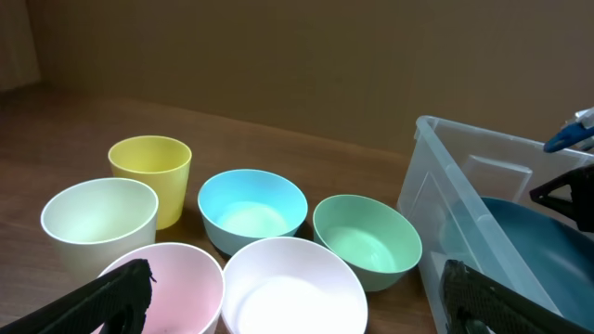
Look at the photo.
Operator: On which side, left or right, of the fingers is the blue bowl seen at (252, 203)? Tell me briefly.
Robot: left
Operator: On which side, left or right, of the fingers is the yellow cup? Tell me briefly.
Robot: Left.
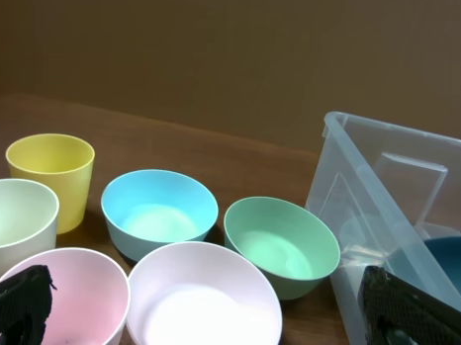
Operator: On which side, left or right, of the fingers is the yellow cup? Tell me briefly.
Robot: left
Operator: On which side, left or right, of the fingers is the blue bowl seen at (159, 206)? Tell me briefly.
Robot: Left.
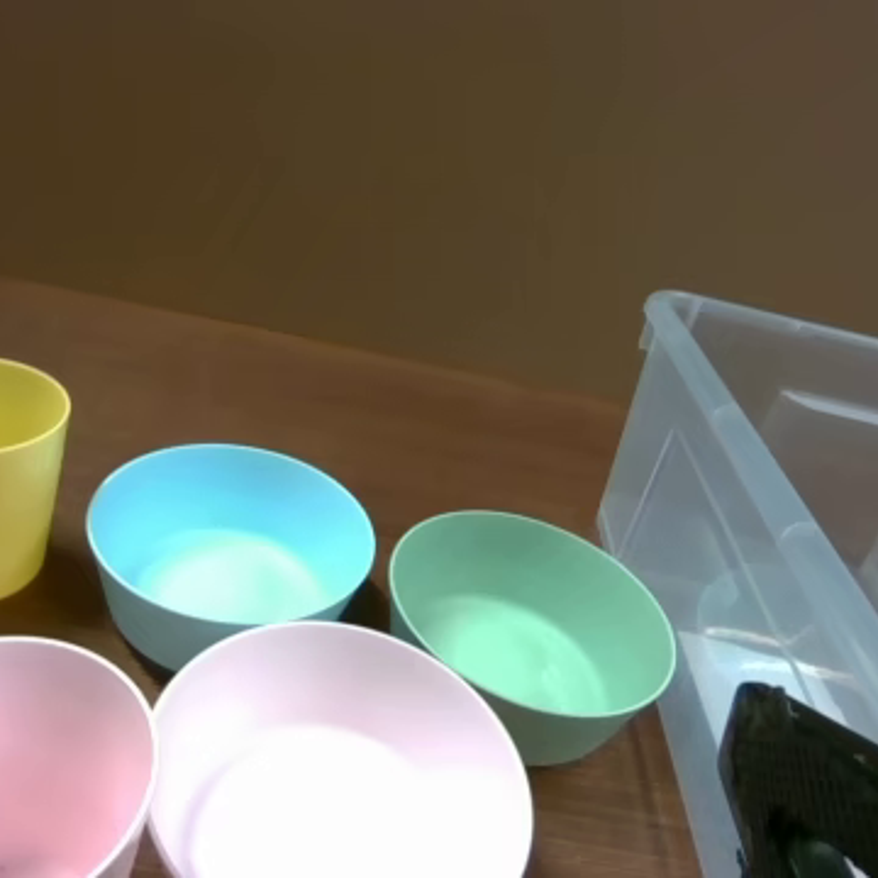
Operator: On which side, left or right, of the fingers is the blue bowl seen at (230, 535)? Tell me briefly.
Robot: left
